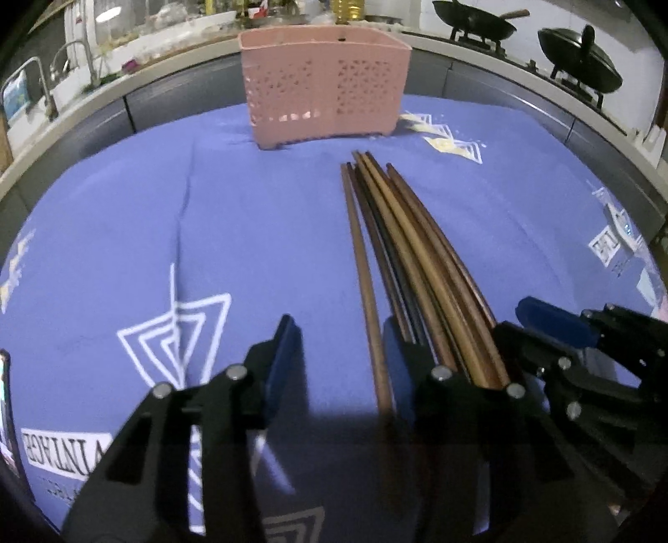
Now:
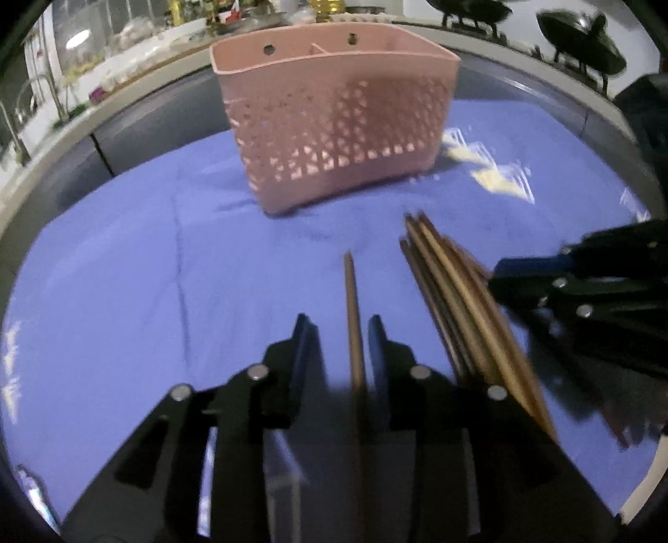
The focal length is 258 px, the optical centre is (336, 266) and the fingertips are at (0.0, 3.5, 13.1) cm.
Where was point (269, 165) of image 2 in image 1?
[267, 110]
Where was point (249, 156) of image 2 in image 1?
[253, 102]
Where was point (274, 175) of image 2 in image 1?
[270, 118]
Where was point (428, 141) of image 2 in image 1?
[385, 109]
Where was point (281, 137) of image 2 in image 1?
[277, 93]
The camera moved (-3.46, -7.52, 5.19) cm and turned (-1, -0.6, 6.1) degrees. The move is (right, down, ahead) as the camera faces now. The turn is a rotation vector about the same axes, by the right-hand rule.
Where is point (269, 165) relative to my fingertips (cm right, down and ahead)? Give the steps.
Same point in image 1: (267, 110)
Lens distortion: too large to triangulate
Estimated depth ≈ 13.6 cm
Right of the camera ≈ -3.9 cm
Down from the camera ≈ -5.7 cm
Offset = (right, down, depth) - fingertips = (-3.9, -5.7, 13.6) - (0.0, 3.5, 13.1) = (-3.9, -9.2, 0.5) cm
Is that point where the fingertips would close? no
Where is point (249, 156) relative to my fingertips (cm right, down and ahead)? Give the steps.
Same point in image 1: (253, 102)
Lens distortion: too large to triangulate
Estimated depth ≈ 12.7 cm
Right of the camera ≈ -4.8 cm
Down from the camera ≈ -6.0 cm
Offset = (right, down, depth) - fingertips = (-4.8, -6.0, 12.7) - (0.0, 3.5, 13.1) = (-4.8, -9.5, -0.4) cm
Is that point where the fingertips would close? no
